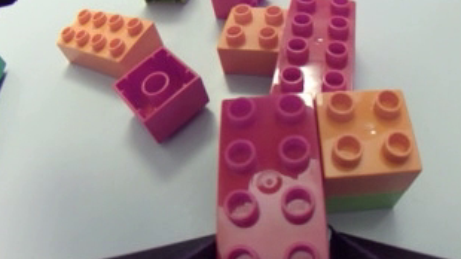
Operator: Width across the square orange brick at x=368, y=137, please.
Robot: around 2.9 cm
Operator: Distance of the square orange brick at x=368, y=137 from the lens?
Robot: around 10.6 cm
